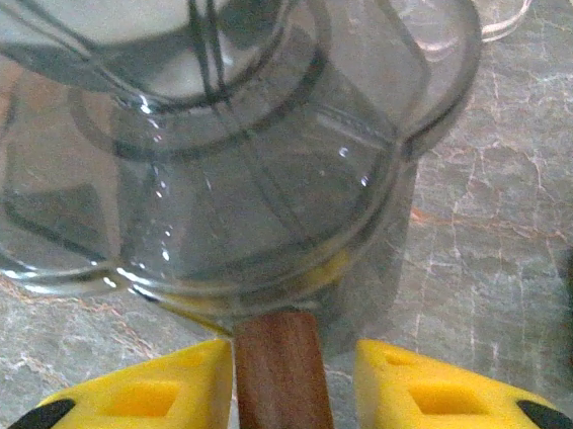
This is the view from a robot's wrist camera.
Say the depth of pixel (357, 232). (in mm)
147
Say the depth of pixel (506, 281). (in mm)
143
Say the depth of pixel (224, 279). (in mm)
143
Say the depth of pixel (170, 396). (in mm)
70
